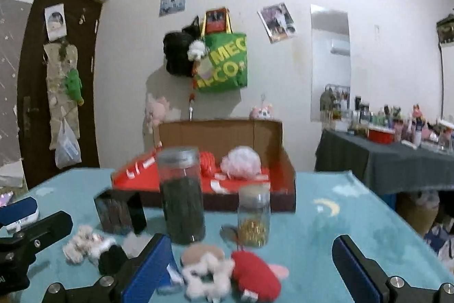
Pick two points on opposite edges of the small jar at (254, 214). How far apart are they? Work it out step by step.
Real size ≈ 4.2 cm
Opposite edges: (237, 214), (270, 215)
Size in pixels = √((270 − 237)² + (215 − 214)²) = 33 px
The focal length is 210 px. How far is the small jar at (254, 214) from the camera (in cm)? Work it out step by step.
Distance from the camera = focal length × real size / size in pixels = 210 × 4.2 / 33 = 26.7 cm
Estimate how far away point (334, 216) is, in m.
0.35
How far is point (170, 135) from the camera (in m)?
0.57
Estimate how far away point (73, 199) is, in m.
0.37
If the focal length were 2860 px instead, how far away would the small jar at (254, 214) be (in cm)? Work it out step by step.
Distance from the camera = focal length × real size / size in pixels = 2860 × 4.2 / 33 = 364.0 cm
